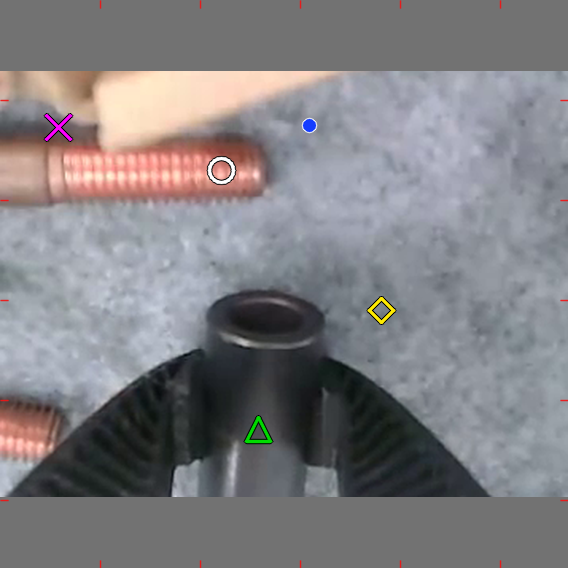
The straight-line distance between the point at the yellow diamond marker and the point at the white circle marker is 36 mm.
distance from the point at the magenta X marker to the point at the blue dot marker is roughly 37 mm
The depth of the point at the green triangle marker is 109 mm.
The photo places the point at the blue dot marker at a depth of 108 mm.
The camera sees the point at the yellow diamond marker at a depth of 119 mm.
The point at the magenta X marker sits 107 mm from the camera.
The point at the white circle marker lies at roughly 103 mm from the camera.
